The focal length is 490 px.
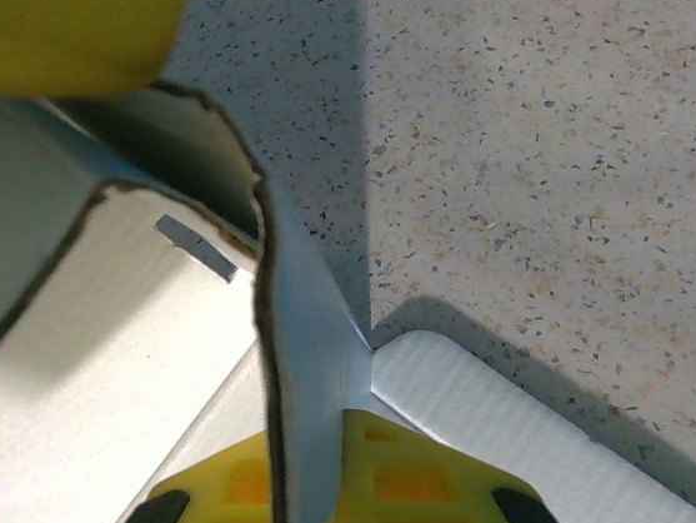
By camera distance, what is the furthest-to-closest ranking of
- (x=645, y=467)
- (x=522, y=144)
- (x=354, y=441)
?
(x=522, y=144) → (x=645, y=467) → (x=354, y=441)

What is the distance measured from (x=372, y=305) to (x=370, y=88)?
0.09 m

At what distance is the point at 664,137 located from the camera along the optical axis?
0.17 metres

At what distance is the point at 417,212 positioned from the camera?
17.1 centimetres

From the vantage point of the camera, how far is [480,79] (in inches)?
7.24

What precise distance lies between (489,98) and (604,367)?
3.96 inches

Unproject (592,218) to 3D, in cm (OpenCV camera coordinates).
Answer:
(8.0, -1.4, 16.3)

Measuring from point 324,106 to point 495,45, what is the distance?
70mm

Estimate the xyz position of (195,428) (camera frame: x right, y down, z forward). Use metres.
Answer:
(-0.050, 0.055, 0.160)

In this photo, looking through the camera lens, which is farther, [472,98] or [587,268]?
[472,98]

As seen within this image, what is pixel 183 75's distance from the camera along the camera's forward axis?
20.4cm

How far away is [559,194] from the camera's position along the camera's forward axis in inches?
6.56

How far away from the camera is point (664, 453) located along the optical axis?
0.459 feet

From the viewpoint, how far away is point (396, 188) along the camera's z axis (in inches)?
6.90

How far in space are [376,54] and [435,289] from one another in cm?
9.8

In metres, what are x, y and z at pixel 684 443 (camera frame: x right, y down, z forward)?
(0.095, 0.051, 0.140)

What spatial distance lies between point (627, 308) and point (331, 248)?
0.10 metres

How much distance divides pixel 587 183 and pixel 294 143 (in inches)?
4.14

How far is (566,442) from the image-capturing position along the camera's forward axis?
5.67 inches

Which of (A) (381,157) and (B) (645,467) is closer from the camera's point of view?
(B) (645,467)

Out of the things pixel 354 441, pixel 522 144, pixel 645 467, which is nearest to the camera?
pixel 354 441

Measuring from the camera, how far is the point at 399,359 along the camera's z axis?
0.516ft

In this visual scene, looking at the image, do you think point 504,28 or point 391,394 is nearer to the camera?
point 391,394
